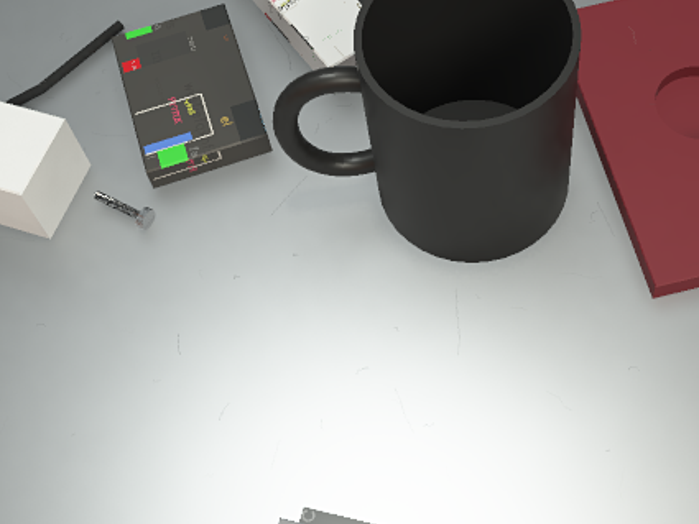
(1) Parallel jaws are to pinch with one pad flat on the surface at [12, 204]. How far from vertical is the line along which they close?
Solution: 90°
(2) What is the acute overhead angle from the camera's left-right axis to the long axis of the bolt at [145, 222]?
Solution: 30°
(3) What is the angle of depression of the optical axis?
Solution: 62°
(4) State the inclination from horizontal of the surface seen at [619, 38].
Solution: 0°
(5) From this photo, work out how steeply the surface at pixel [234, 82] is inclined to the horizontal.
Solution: 0°
